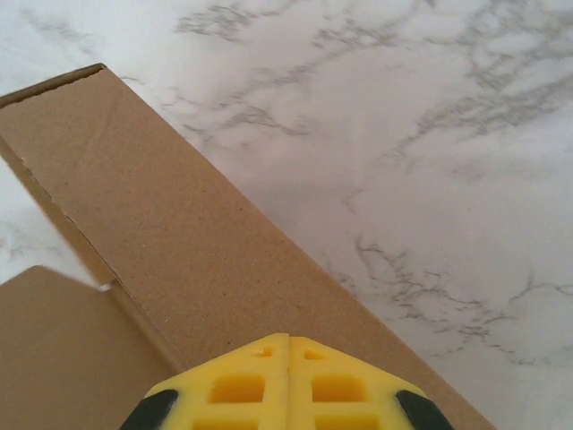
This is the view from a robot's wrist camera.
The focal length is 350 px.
### The spot at pixel (x=321, y=323) or the spot at pixel (x=534, y=316), which one's closer?
the spot at pixel (x=321, y=323)

### By how much does the camera's distance to the spot at pixel (x=311, y=199) exceed its distance to the spot at pixel (x=21, y=139)?
~10.4 cm

### I'd like the distance from the camera to the spot at pixel (x=495, y=312).
~19.1 cm

### Distance from the spot at pixel (x=559, y=208) to the spot at pixel (x=321, y=323)?
~15.1 cm

### Find the depth of the spot at pixel (x=559, y=208).
~18.0 cm

### How far is the spot at pixel (x=311, y=199) located from the spot at pixel (x=534, y=316)?
~14.0 cm

